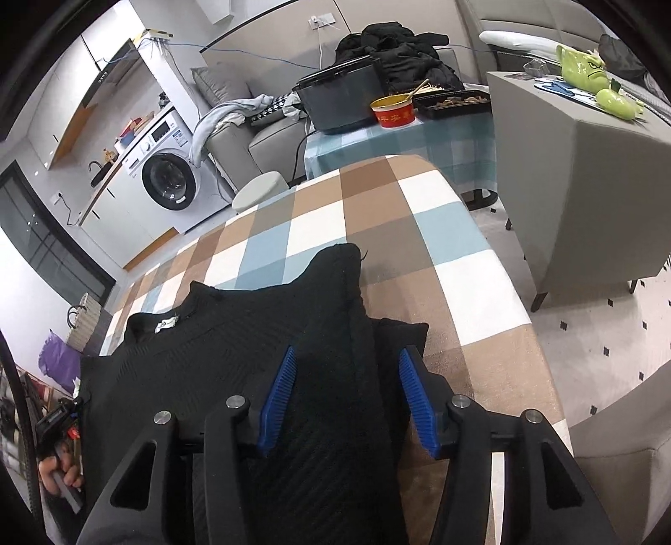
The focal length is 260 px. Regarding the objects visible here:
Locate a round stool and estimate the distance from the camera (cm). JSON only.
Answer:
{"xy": [260, 191], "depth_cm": 117.3}

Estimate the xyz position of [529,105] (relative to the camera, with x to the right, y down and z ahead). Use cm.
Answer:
(32.7, -32.3, 27.7)

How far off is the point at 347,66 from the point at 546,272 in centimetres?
81.2

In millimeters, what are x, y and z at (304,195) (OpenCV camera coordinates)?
(-55, -126, 331)

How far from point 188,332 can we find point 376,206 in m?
0.244

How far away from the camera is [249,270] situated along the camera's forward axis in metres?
0.278

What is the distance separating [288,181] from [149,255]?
1.976 metres

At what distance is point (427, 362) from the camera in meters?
0.151

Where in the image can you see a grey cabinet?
(578, 167)

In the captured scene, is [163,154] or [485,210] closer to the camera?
[485,210]

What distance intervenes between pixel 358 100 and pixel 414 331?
32.40 inches

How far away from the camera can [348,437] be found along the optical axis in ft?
0.347

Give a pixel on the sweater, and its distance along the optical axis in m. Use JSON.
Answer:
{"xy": [251, 335], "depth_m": 0.197}

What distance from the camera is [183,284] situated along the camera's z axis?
331 millimetres

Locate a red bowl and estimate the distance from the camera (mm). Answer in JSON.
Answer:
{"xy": [394, 111], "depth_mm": 573}

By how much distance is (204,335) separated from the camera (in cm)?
22.3

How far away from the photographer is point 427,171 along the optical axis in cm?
26.2

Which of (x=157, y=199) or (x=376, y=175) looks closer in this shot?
(x=376, y=175)

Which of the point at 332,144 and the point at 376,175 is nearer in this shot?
the point at 376,175

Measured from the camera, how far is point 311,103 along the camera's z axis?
72.0cm

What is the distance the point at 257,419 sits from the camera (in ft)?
0.224
